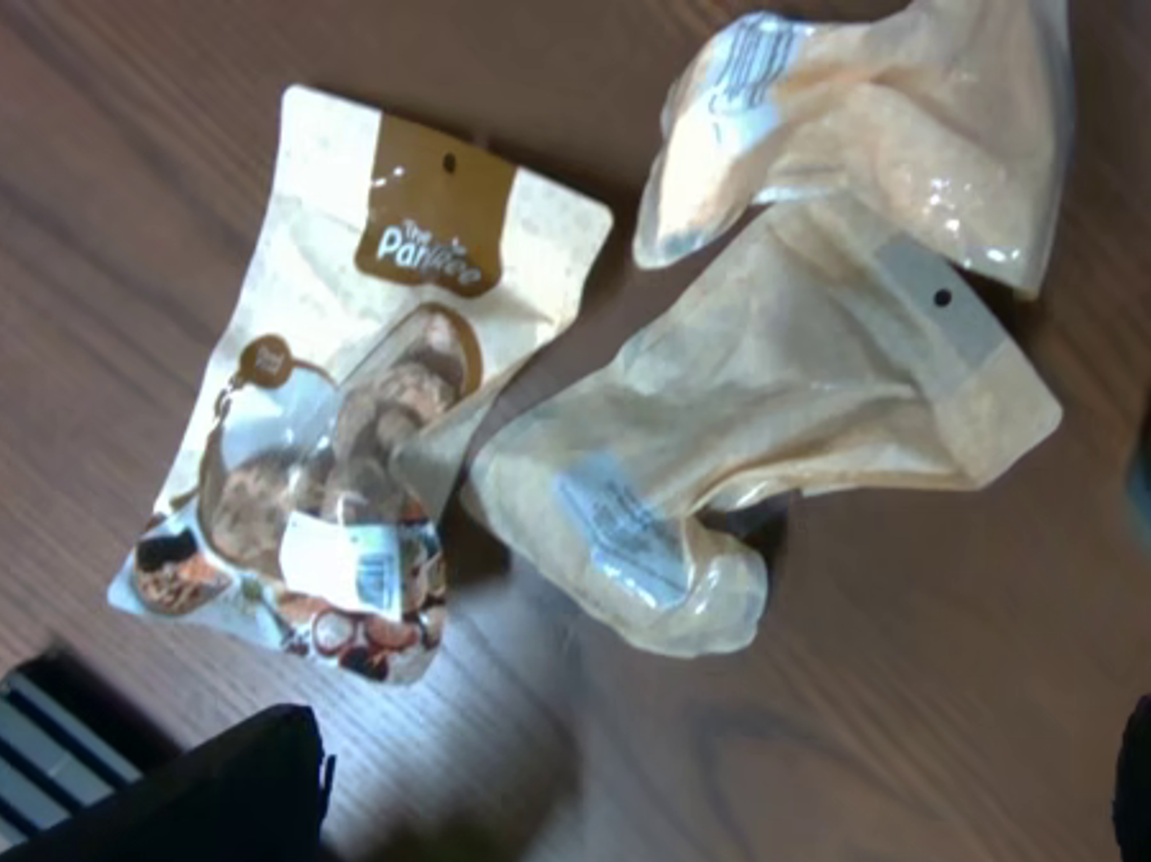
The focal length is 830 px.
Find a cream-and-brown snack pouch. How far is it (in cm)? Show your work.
Position in the image: (428, 246)
Edges: (274, 649), (455, 138)
Size in the image = sqrt((455 - 274)**2 + (649 - 138)**2) = 542 px
True size ~ 22.3 cm
Distance from the camera = focal length * true size / size in the image = 830 * 22.3 / 542 = 34.1 cm
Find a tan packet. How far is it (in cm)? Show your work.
Position in the image: (906, 111)
Edges: (663, 121), (1064, 148)
Size in the image = sqrt((1064 - 663)**2 + (148 - 121)**2) = 402 px
True size ~ 15.7 cm
Distance from the camera = focal length * true size / size in the image = 830 * 15.7 / 402 = 32.4 cm
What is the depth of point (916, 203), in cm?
32.9
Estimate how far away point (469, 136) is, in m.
0.359
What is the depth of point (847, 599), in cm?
37.7
